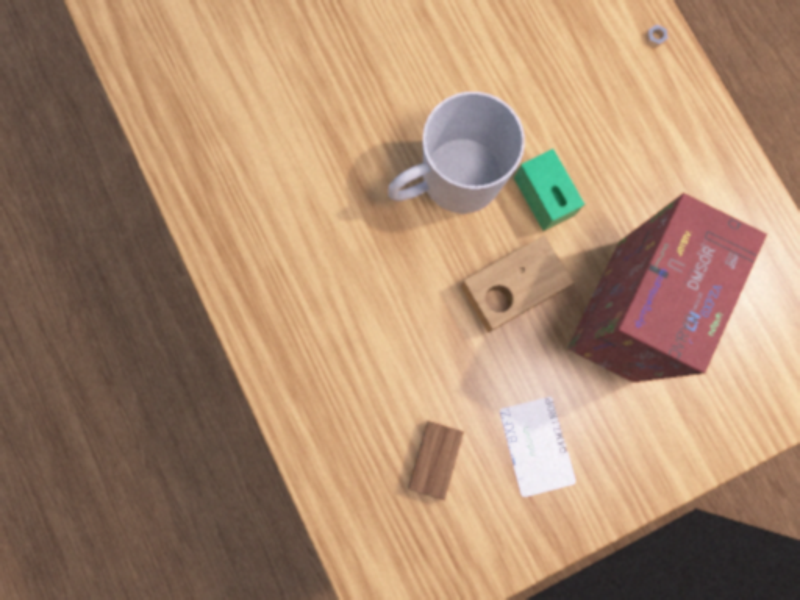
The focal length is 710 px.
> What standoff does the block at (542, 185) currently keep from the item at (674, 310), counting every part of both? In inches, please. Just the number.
2.0
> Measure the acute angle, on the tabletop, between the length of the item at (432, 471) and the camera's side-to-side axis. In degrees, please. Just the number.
73
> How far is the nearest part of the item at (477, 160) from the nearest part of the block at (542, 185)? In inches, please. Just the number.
0.4
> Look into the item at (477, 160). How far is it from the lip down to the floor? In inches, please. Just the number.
3.8
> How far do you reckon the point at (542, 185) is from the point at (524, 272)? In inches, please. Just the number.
3.4
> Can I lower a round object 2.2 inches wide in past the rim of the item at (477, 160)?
Yes
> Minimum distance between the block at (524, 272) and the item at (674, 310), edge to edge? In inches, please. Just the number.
1.0
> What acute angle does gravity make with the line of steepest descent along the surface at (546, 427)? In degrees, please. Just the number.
90
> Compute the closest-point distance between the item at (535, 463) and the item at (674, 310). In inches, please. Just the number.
2.0
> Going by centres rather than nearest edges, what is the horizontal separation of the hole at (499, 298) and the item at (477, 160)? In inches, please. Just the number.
5.4
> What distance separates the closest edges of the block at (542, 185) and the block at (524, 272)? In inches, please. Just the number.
0.5
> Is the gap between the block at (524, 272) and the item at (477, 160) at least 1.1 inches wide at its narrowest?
Yes
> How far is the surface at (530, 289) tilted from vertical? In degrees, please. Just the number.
90
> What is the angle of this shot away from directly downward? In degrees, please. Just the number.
9
